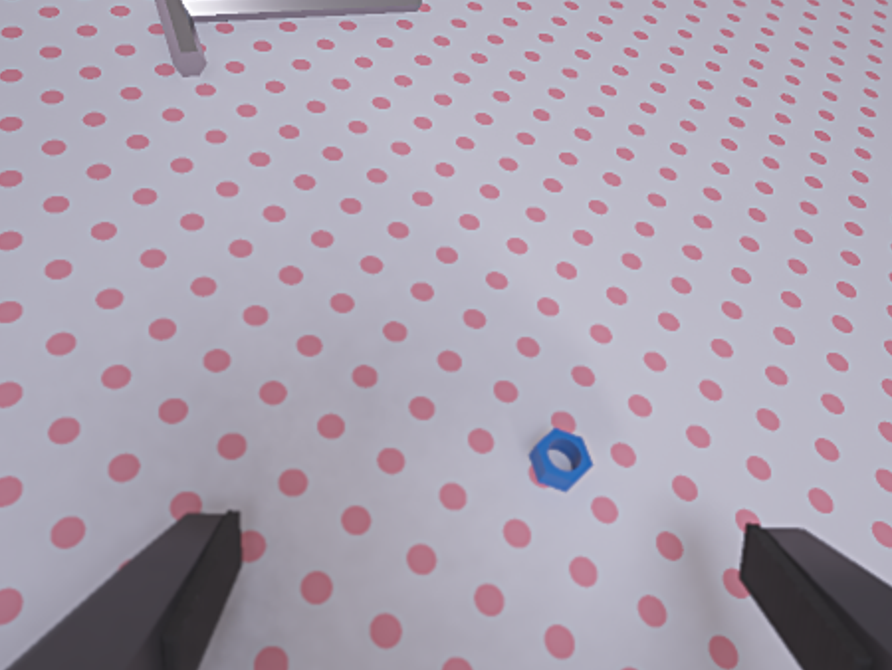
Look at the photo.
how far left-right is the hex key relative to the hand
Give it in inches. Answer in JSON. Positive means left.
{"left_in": 2.2}

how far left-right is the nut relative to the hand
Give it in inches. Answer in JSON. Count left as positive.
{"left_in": -0.7}

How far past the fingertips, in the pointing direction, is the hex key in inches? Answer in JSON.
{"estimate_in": 4.6}

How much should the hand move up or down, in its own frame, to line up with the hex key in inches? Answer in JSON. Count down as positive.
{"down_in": -3.7}

